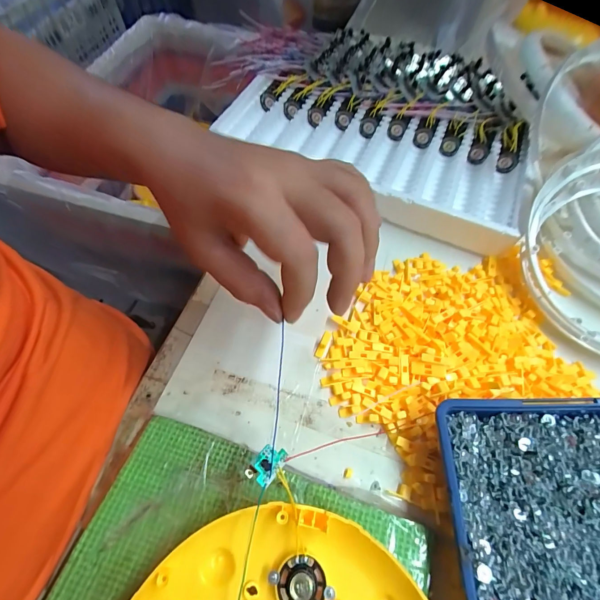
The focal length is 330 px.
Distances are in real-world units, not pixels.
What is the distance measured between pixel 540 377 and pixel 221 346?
270 millimetres

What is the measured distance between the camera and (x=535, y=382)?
0.876ft

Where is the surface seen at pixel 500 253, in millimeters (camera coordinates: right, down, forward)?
(202, -47, 331)

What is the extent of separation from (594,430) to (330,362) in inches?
7.25

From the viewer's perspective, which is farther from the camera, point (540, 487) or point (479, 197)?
point (479, 197)

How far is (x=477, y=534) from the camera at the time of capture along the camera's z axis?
0.653ft

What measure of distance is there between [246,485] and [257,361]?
96mm

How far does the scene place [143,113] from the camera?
22.0 cm

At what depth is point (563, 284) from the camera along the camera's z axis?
320mm

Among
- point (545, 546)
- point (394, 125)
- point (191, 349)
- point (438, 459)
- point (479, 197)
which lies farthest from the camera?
point (394, 125)

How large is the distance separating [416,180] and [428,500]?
0.30 metres

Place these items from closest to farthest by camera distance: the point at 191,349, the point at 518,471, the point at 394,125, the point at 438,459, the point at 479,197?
the point at 518,471
the point at 438,459
the point at 191,349
the point at 479,197
the point at 394,125

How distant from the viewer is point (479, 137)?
0.38m

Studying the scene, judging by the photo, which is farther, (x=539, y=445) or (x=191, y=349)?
(x=191, y=349)

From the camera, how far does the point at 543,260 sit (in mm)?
325

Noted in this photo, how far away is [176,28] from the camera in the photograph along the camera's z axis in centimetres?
86.6

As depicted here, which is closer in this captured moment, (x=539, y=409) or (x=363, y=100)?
(x=539, y=409)

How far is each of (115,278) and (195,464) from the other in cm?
62.8

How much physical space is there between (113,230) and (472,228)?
0.58m

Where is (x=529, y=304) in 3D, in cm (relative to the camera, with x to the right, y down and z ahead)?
(21.7, 0.5, 30.9)

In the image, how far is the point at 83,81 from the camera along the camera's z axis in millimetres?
246

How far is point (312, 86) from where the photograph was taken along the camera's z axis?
1.359ft

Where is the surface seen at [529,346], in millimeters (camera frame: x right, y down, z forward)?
(202, 41, 289)
